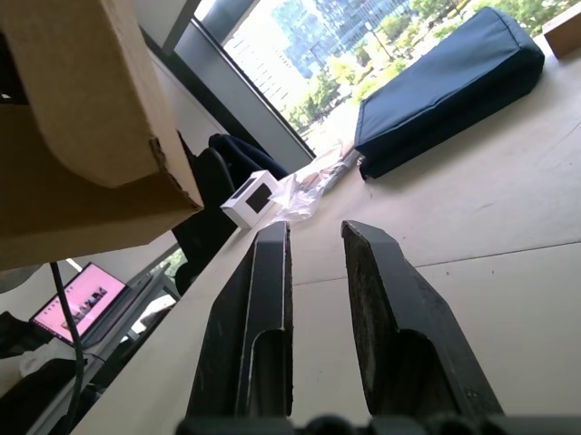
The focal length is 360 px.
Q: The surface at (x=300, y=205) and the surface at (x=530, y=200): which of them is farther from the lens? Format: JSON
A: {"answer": "surface at (x=300, y=205)"}
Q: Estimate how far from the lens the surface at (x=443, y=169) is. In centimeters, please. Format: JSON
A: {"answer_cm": 37.9}
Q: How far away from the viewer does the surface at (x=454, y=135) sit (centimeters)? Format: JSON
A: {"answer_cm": 42.1}
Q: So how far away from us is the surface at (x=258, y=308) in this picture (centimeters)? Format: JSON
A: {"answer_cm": 6.4}
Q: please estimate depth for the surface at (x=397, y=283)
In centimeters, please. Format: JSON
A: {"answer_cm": 6.8}
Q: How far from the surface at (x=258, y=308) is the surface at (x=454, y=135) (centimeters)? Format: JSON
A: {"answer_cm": 42.2}
